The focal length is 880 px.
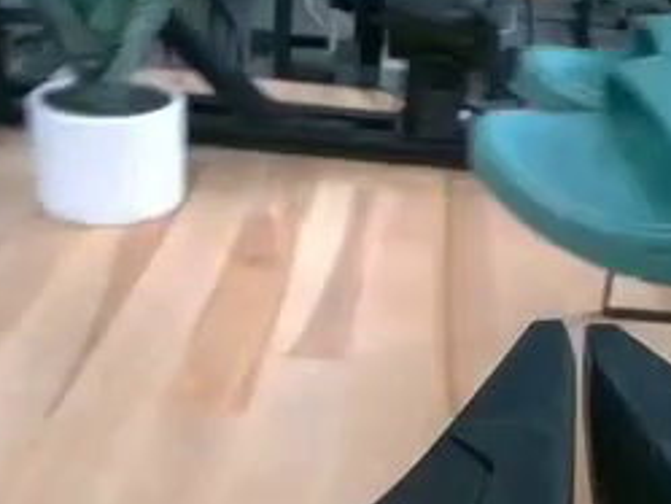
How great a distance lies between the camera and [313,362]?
49.6 cm

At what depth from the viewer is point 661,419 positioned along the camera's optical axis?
75mm

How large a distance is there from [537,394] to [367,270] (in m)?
0.50

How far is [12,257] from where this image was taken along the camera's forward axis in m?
0.58

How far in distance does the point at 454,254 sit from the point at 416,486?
54.3cm

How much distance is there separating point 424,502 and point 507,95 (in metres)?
0.71

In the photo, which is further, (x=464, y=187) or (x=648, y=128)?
(x=464, y=187)

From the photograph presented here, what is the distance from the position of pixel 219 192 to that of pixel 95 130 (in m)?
0.11

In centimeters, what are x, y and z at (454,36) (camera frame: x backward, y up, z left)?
(-68.6, 17.1, -9.4)

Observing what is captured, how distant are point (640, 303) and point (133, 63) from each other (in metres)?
0.37

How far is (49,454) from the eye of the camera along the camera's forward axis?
432 mm

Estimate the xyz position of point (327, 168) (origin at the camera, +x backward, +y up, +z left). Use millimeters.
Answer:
(-728, 68, 3)

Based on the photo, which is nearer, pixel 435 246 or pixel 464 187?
pixel 435 246

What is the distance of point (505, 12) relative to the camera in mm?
691

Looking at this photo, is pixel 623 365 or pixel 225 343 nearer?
pixel 623 365

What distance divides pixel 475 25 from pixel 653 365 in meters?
0.62

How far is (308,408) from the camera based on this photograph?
461mm

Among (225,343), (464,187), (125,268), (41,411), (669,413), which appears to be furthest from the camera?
(464,187)

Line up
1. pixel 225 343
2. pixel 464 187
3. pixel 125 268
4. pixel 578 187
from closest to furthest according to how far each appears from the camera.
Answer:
pixel 578 187 → pixel 225 343 → pixel 125 268 → pixel 464 187

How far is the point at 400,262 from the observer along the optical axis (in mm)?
595

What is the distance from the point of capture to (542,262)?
60.1cm

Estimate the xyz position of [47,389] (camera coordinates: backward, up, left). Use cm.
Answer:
(-47.3, -6.7, 13.7)

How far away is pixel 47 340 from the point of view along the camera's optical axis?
20.08 inches
